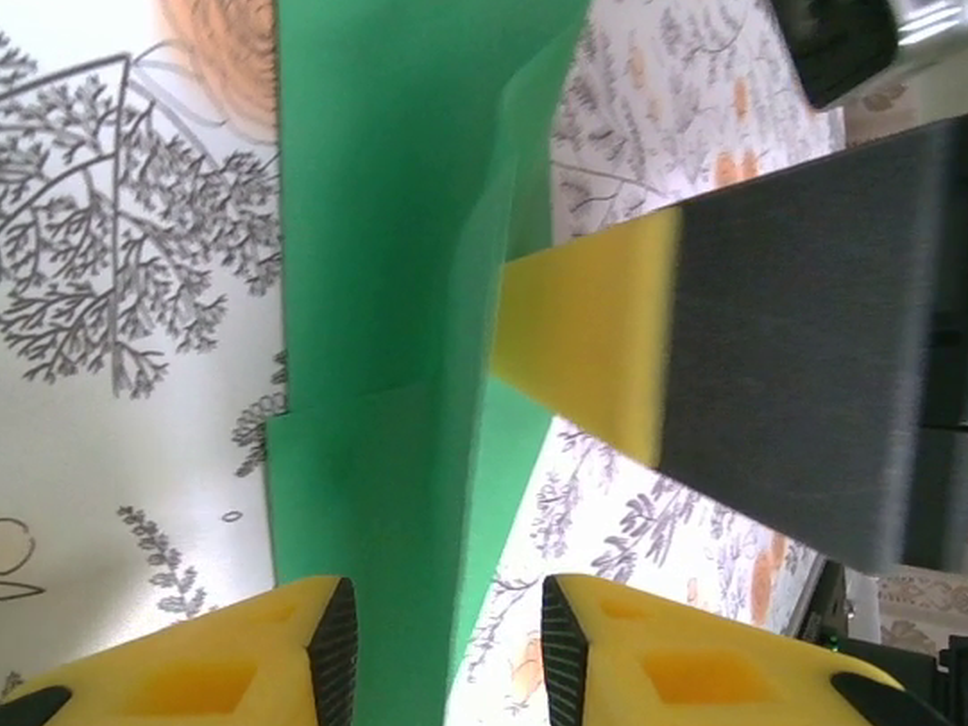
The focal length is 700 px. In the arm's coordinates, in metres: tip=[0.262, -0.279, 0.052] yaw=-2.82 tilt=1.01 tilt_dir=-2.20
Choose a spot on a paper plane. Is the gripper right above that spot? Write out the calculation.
Paper plane: pixel (394, 244)
Going straight down, the gripper lands at: (270, 564)
Offset right in the picture: about 0.027 m
Offset up in the picture: about 0.059 m
Picture right, in the arm's axes = (cos(yaw), sin(yaw)) = (cos(-2.82), sin(-2.82)) = (-0.949, -0.316)
Picture up, in the arm's axes = (-sin(yaw), cos(yaw)) = (0.316, -0.949)
Move = offset right * picture right + offset up * picture up = 0.027 * (-0.949, -0.316) + 0.059 * (0.316, -0.949) = (-0.007, -0.065) m
New position = tip + move = (0.262, -0.279) + (-0.007, -0.065) = (0.255, -0.344) m
Distance to move = sqrt((-0.007)^2 + (-0.065)^2) = 0.065 m
Lined up (within 0.02 m)? 0.065 >= 0.02, so no
